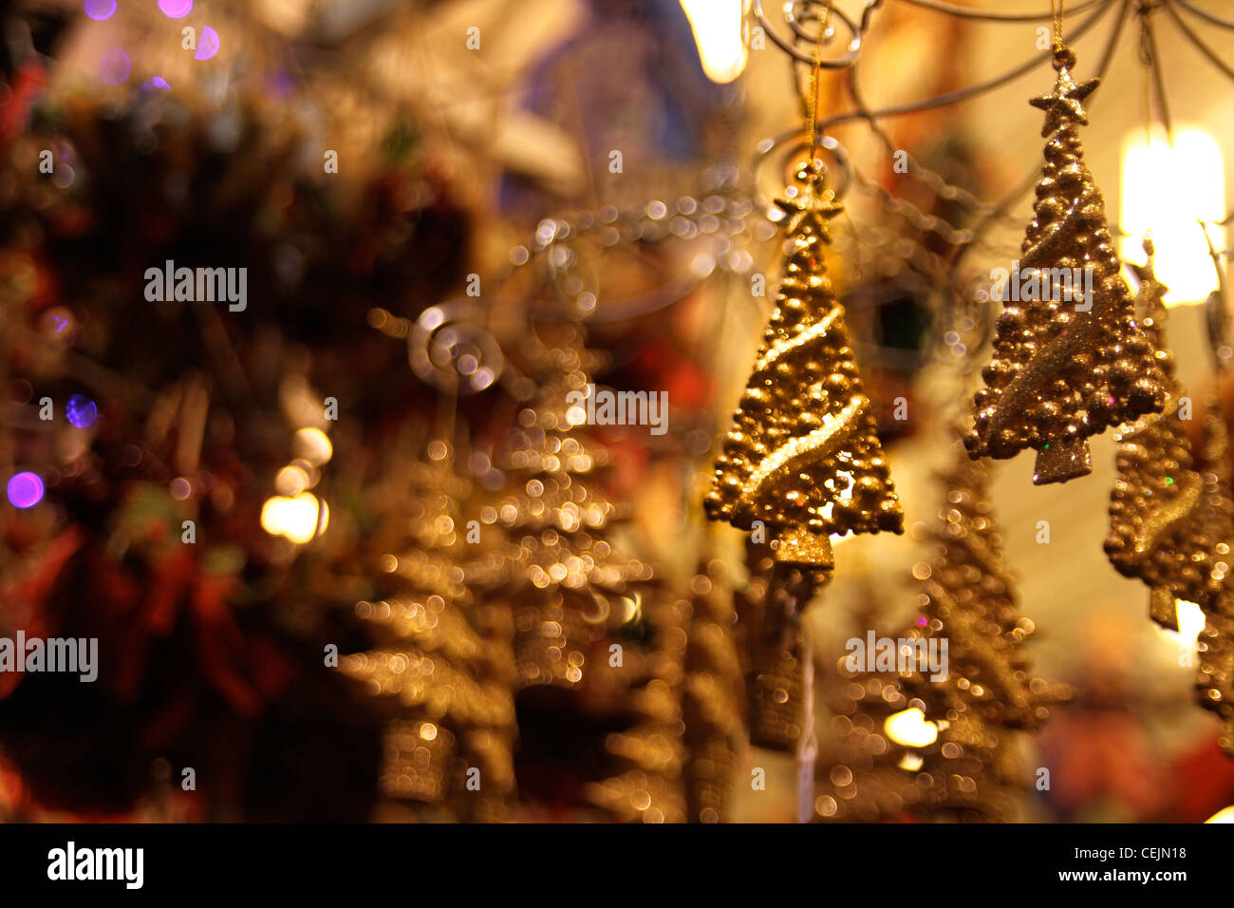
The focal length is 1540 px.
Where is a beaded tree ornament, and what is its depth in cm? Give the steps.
Position in the image: (1064, 316)
Edge pixels: (1056, 480), (1075, 57)
Size in pixels = sqrt((1075 - 1056)^2 + (480 - 57)^2) = 423 px
Actual size: about 10.4 cm
Distance = focal length * actual size / size in pixels = 1540 * 10.4 / 423 = 37.9 cm
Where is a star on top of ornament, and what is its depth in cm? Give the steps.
Position in the image: (1065, 94)
Edge pixels: (1056, 131), (1073, 50)
Size in pixels = sqrt((1073 - 1056)^2 + (131 - 50)^2) = 83 px
Actual size: about 2.1 cm
Distance = focal length * actual size / size in pixels = 1540 * 2.1 / 83 = 39.0 cm
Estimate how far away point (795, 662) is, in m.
0.469
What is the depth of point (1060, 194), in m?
0.385
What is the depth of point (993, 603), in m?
0.464
